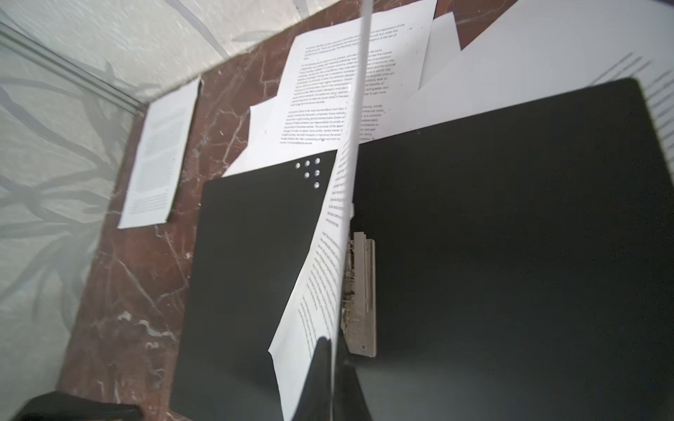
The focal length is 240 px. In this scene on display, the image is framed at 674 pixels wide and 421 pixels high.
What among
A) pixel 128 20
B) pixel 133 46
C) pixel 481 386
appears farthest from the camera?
pixel 133 46

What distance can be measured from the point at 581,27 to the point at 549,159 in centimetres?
10.9

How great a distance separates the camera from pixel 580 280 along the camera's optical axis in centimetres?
16.1

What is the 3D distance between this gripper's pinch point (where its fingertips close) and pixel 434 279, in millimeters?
143

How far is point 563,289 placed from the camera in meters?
0.16

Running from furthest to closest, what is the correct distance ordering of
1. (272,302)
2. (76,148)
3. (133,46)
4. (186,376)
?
(76,148) > (133,46) > (186,376) > (272,302)

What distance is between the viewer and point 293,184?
0.999ft

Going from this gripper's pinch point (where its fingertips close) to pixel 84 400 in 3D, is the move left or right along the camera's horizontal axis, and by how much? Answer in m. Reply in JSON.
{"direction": "left", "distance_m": 0.206}

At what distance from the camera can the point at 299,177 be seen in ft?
0.99

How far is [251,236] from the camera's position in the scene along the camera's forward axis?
1.047 feet

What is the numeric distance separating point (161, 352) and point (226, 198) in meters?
0.24

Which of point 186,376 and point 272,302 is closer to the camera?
point 272,302

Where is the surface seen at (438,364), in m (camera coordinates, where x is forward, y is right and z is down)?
(0.189, 0.088, 0.113)

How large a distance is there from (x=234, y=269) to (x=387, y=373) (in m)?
0.22

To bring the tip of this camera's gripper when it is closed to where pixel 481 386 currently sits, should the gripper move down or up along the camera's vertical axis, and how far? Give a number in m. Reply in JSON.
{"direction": "down", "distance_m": 0.069}

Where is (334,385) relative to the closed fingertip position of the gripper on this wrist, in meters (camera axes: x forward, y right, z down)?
(-0.026, 0.003, -0.004)

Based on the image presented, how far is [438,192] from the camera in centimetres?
21.8

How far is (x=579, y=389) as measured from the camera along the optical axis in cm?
15.1

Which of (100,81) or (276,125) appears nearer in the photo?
(276,125)

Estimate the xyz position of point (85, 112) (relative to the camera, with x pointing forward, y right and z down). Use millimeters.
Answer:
(611, -627, -243)

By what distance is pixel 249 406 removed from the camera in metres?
0.26

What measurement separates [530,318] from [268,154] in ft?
1.06

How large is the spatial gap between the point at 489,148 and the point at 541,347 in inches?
5.72

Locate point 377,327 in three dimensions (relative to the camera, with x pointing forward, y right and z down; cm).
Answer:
(21.6, 4.5, 9.9)

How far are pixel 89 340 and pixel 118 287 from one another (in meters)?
0.12

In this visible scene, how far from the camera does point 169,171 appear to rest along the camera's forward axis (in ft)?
1.55

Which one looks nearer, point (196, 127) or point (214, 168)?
point (214, 168)
